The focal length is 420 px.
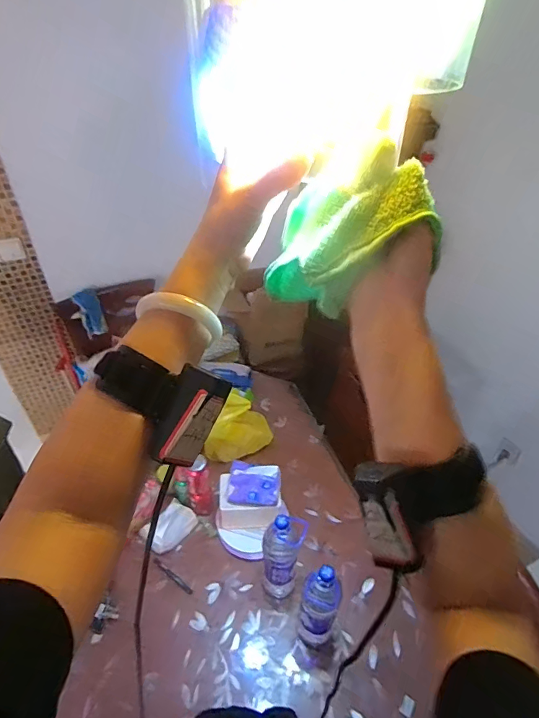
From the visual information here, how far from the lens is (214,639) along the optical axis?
1007mm

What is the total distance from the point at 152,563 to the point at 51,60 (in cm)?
152.9

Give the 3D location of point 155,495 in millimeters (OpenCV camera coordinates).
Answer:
(-322, 385, 1190)

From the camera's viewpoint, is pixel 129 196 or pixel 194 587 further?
pixel 129 196

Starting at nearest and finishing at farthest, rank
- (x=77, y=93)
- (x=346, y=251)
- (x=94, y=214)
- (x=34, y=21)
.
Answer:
(x=346, y=251), (x=34, y=21), (x=77, y=93), (x=94, y=214)

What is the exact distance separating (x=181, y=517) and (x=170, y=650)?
306 millimetres

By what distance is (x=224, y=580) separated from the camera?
1112mm

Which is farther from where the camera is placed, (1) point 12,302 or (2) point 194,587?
(1) point 12,302

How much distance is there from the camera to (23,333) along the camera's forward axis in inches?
69.34

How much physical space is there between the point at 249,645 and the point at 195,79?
1126 mm

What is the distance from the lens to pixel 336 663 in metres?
0.967

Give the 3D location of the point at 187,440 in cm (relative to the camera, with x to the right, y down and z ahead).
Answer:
(-5.6, 5.5, 28.7)

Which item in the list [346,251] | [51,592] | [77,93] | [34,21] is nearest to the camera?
[51,592]

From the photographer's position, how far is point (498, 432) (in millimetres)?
1886

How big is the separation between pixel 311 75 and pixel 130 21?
1.269 meters

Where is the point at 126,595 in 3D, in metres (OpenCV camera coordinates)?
(-0.373, 0.614, 1.098)

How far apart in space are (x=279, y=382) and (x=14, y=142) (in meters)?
1.225

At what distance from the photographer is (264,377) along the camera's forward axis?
1701 mm

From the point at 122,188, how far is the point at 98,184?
87mm

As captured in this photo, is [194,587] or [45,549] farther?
[194,587]

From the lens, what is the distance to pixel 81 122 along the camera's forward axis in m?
1.439

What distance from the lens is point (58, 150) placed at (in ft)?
4.774

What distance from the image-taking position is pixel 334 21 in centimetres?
39.5
